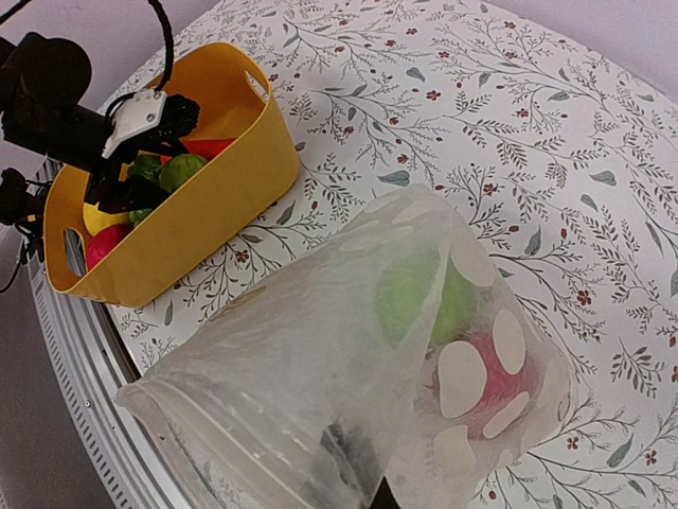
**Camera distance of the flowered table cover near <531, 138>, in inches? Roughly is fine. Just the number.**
13

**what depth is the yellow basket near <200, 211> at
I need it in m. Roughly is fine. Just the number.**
0.31

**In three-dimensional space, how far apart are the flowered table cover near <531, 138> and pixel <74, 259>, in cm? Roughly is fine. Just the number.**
65

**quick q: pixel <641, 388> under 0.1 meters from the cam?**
no

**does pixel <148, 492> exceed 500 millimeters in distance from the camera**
no

